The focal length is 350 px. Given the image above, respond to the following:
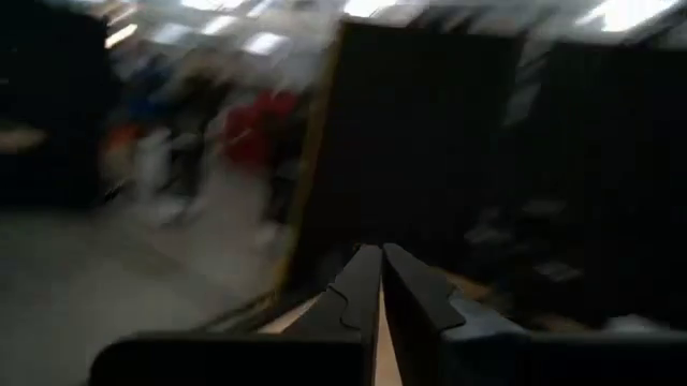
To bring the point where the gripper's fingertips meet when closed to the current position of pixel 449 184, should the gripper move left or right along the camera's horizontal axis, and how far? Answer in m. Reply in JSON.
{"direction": "right", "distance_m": 0.326}

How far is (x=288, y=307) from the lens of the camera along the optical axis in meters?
0.60

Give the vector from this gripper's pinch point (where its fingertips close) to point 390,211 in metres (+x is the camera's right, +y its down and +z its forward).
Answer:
(0.137, 0.032, 1.061)

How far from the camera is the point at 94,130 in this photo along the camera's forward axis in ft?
8.12

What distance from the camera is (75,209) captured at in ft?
8.50

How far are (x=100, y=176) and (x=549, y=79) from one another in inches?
116.45

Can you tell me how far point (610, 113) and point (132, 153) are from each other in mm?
3396

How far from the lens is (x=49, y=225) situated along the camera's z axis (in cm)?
234.5

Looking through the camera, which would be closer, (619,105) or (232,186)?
(619,105)

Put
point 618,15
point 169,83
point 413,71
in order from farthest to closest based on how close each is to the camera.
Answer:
point 169,83, point 618,15, point 413,71

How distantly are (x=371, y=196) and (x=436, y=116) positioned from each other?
343mm

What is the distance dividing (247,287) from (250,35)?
108.51 inches

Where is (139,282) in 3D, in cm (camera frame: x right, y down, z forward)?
(-117.2, 48.7, 195.2)

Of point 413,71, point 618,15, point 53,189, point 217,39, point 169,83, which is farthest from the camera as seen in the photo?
point 217,39

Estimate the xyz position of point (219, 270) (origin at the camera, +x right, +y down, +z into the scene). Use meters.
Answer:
(-0.825, 0.484, 2.260)

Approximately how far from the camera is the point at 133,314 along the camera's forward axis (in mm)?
1691

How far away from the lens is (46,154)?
2.27 metres

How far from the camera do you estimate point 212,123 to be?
3205mm

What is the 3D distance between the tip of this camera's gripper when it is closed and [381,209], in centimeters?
107.3

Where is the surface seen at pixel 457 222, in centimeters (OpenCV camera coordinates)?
(36.1, 8.4, 112.4)

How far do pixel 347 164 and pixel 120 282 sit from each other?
1.55m

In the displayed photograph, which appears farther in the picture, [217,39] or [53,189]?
[217,39]

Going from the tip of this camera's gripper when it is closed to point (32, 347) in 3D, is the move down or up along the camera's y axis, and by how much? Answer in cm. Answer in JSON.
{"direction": "down", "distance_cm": 59.2}

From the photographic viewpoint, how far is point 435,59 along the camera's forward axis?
1.16 meters

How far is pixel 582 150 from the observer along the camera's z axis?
0.99 metres

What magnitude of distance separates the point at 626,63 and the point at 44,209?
3.21m

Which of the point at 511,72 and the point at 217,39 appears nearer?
the point at 511,72
